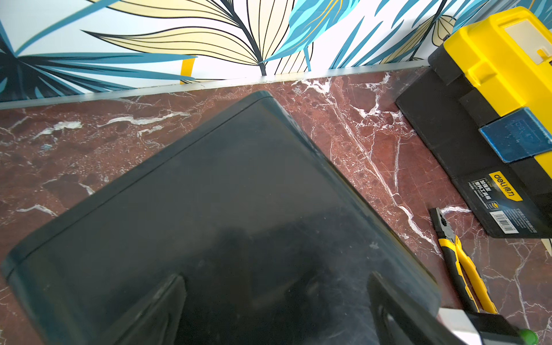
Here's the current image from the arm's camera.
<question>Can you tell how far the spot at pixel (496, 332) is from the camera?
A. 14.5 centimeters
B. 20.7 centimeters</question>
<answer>A</answer>
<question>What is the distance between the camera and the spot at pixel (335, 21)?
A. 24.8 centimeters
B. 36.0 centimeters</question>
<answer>B</answer>
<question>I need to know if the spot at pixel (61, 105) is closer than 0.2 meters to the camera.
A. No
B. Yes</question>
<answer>A</answer>
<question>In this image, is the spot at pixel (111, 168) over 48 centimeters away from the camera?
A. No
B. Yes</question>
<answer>A</answer>
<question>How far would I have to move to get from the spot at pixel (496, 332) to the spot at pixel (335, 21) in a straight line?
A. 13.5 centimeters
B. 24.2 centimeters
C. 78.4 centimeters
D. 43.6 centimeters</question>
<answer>D</answer>
